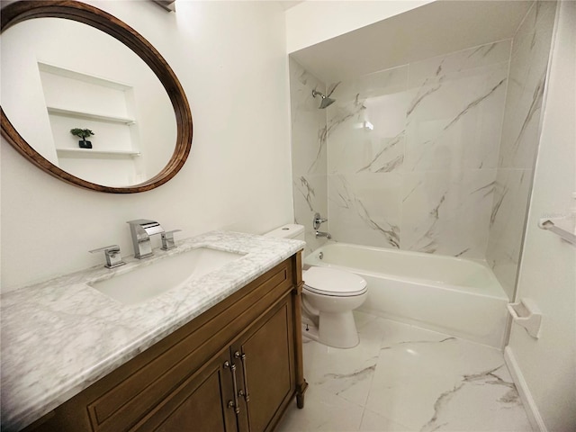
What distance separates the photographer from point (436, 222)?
2141mm

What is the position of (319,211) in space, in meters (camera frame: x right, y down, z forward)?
(0.34, -0.04, 2.47)

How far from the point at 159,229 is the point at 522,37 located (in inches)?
96.8

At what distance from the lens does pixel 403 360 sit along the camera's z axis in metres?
1.46

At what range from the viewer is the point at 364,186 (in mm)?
2418

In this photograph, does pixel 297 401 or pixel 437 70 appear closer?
pixel 297 401

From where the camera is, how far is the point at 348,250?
8.19 ft

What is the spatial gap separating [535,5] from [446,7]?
49 cm

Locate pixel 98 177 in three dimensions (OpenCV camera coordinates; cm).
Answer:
(-68, -14, 84)

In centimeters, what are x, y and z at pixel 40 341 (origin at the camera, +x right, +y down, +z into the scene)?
(-48, 24, 45)

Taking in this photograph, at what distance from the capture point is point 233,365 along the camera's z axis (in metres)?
0.72

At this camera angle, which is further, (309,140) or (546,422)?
(309,140)

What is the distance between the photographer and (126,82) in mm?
911

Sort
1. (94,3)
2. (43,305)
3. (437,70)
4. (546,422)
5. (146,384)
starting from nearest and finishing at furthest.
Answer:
1. (146,384)
2. (43,305)
3. (94,3)
4. (546,422)
5. (437,70)

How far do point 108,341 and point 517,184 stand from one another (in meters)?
2.12

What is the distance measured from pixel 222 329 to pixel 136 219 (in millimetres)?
591

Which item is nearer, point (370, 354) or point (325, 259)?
point (370, 354)

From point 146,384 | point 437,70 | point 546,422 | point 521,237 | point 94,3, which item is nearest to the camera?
point 146,384

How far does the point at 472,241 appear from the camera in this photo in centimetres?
203

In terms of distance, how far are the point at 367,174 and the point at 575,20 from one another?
1512mm

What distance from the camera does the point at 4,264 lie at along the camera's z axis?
2.13 ft

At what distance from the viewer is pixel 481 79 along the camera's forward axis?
6.05ft

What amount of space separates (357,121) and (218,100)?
61.9 inches
